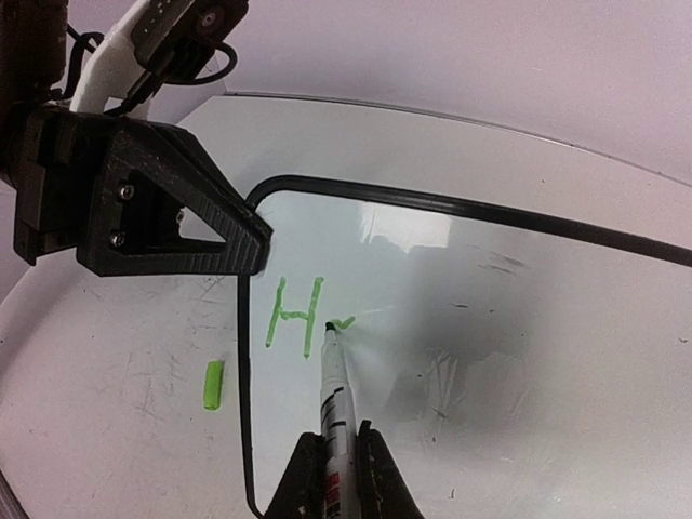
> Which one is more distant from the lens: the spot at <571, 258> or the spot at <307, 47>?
the spot at <307, 47>
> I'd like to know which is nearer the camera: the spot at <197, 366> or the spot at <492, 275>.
the spot at <492, 275>
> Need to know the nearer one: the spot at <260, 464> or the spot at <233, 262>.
the spot at <233, 262>
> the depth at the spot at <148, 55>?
120mm
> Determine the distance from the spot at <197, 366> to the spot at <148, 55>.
269mm
